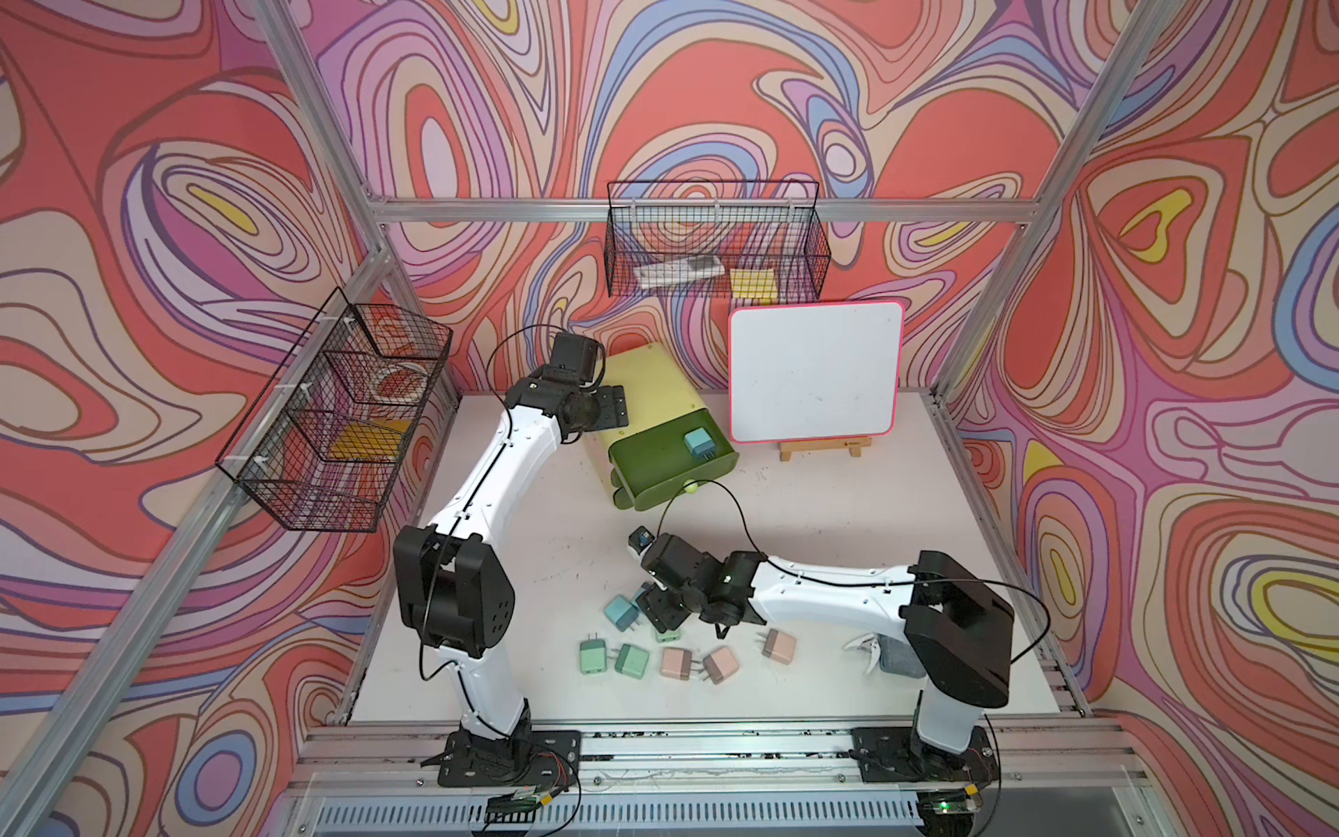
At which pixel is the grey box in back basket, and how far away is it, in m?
(683, 270), 0.908 m
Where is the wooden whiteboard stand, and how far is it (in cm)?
(856, 443), 106.2 cm
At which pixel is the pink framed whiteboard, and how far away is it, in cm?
(798, 371), 102.3 cm
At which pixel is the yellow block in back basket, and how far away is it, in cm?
(766, 291), 84.4 cm
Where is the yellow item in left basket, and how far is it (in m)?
(375, 441), 0.729 m
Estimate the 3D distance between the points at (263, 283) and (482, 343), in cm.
47.8
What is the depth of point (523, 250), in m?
0.989
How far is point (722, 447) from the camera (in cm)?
90.6
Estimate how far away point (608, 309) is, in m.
1.100
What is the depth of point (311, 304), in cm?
77.9
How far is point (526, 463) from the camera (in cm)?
55.9
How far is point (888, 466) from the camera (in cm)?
109.7
